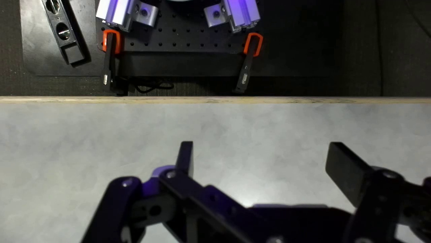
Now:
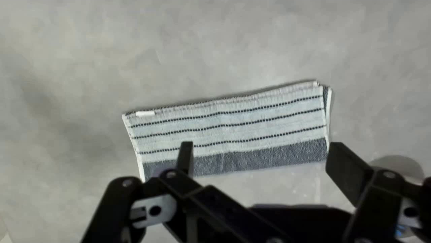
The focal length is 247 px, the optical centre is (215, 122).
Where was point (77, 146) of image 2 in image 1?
out of view
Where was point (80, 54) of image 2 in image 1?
[62, 211]
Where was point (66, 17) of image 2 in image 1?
[56, 175]
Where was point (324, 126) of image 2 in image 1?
out of view
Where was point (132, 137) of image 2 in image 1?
out of view
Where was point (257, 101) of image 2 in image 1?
out of view
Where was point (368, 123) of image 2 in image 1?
out of view
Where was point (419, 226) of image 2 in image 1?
on the gripper
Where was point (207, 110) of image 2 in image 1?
out of view
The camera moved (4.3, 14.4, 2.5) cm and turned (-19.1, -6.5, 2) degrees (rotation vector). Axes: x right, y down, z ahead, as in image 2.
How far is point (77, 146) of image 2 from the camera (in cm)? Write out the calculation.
In image 1: out of view, so can't triangulate
Depth: about 56.9 cm
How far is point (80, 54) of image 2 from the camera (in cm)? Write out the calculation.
In image 1: (62, 211)
Lens distortion: small
With the camera's turn undone = (62, 211) rotated by (19.1, 6.5, -2) degrees = (108, 127)
Shift in y = 127 - 54 = 73 px
Pixels from centre = 127 - 122 = 5 px
Depth = (focal length * move down - pixels from centre * move ahead) / shift = (247 * 14.4 - 5 * 2.5) / 73 = (3556.8 - 12.5) / 73 = 3544.3 / 73 = 48.6 cm
